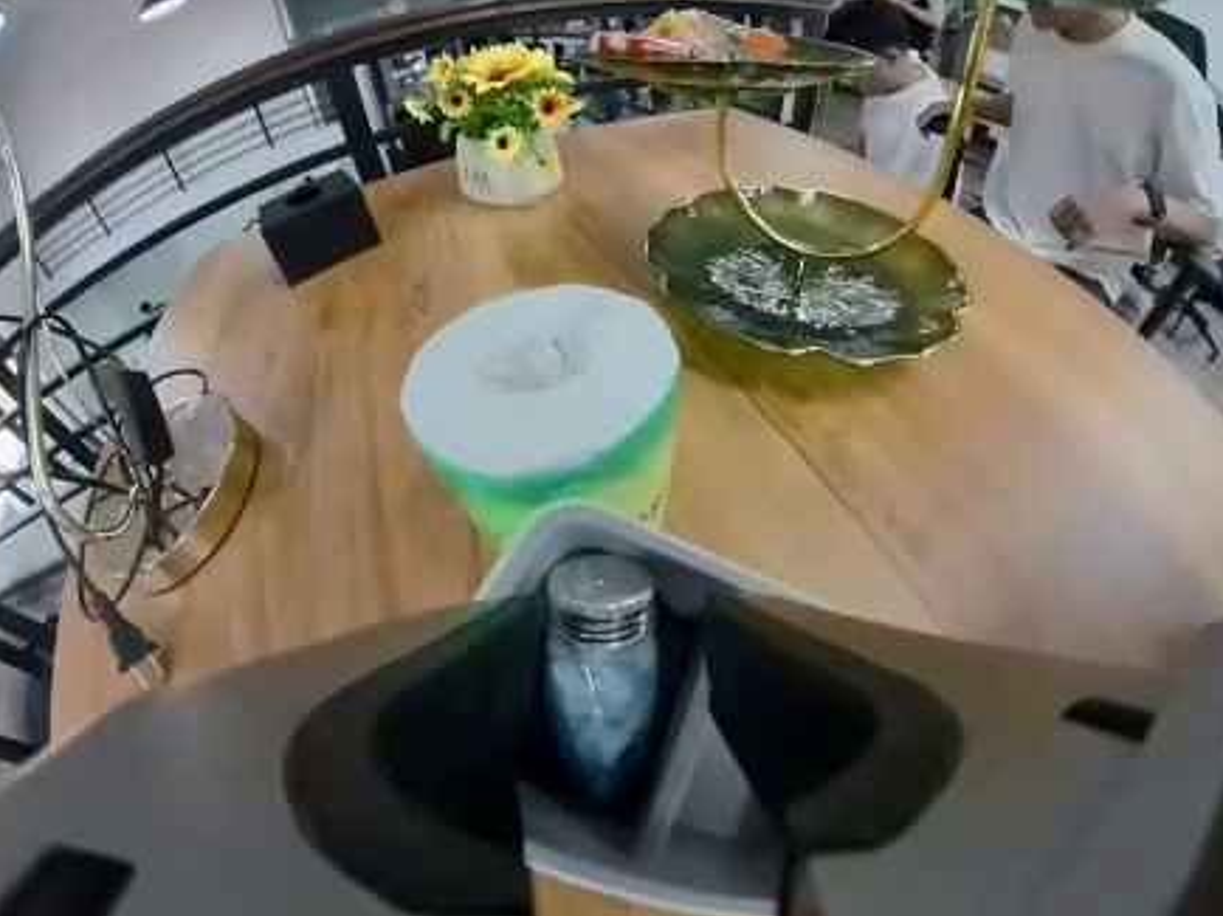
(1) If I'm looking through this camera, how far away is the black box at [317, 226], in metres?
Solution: The black box at [317, 226] sits about 0.378m away.
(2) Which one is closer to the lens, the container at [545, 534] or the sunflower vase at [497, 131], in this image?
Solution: The container is the nearer one.
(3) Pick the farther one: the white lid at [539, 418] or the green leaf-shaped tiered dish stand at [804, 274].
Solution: The green leaf-shaped tiered dish stand.
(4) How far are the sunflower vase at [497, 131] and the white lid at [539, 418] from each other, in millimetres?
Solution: Estimated: 369mm.
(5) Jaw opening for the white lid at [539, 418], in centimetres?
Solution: Maybe 9.3cm.
